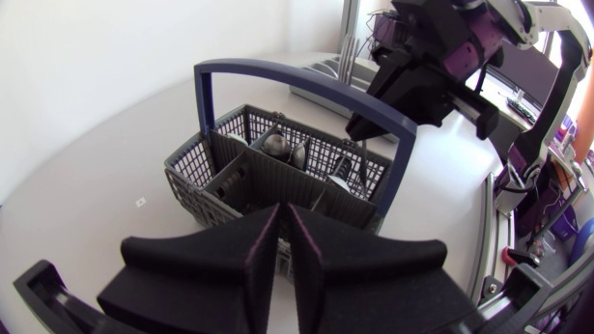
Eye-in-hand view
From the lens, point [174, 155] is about twenty-two centimetres away.
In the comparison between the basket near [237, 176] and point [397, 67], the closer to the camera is point [397, 67].
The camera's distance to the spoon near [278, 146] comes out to twenty-five centimetres.
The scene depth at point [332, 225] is seven centimetres.
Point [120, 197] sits thirty centimetres from the camera.
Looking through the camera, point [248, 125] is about thirty centimetres away.
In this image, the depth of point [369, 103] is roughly thirteen centimetres.
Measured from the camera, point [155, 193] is thirty-one centimetres away.
